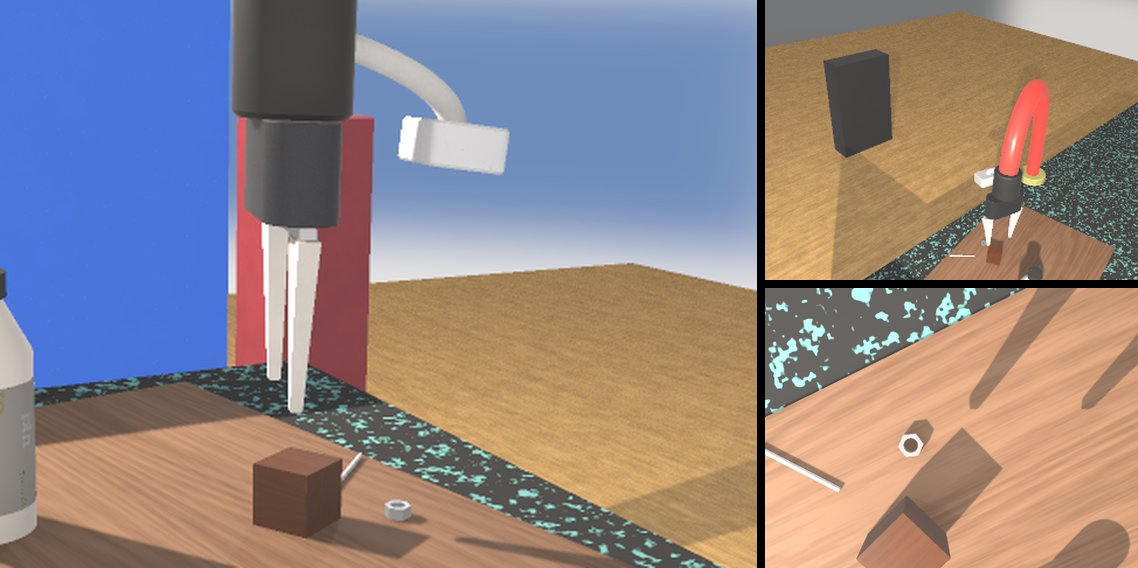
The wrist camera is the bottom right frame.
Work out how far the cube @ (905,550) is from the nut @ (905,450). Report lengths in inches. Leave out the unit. 2.2
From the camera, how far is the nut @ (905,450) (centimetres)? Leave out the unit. 18.5
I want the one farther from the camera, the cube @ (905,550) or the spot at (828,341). spot at (828,341)
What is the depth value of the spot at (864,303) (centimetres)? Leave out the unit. 18.8
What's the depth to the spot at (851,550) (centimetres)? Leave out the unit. 19.1
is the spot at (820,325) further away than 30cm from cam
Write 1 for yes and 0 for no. 0
